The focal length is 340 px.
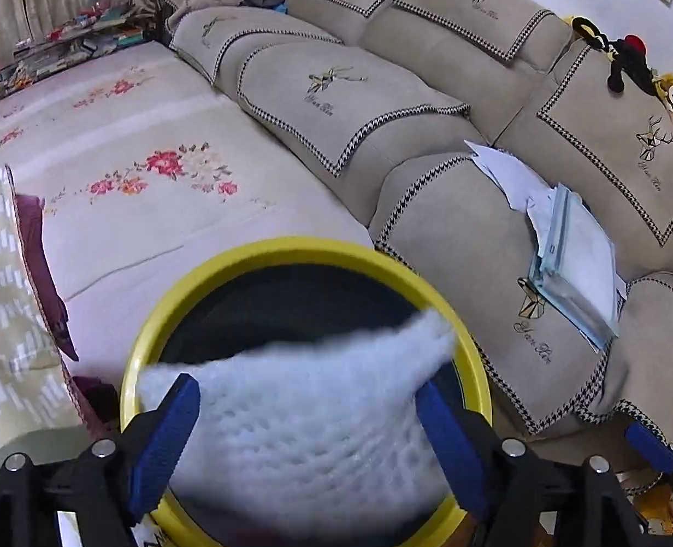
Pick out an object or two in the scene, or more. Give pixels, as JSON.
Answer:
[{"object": "white foam net", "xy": [307, 426]}]

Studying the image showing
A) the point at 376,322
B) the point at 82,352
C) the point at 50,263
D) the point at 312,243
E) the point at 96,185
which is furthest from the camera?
the point at 96,185

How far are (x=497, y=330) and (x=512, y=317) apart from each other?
43 millimetres

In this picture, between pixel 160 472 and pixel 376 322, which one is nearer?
pixel 160 472

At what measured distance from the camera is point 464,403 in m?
0.216

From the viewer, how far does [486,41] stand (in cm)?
88.6

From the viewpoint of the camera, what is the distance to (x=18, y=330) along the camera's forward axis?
12.0cm

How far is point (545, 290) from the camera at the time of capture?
1.871ft

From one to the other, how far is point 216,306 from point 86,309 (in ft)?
1.994

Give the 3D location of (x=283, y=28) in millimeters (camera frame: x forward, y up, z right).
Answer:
(1096, 1006, -187)

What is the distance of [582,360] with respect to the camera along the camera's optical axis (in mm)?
542

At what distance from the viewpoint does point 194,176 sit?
34.90 inches

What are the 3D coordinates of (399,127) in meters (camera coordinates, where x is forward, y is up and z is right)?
(0.762, 0.357, 0.158)

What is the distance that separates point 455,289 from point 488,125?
68.4 cm

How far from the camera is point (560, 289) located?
0.550 m

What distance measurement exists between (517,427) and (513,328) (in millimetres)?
269

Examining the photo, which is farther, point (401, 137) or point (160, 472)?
point (401, 137)

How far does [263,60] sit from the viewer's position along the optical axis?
3.026ft
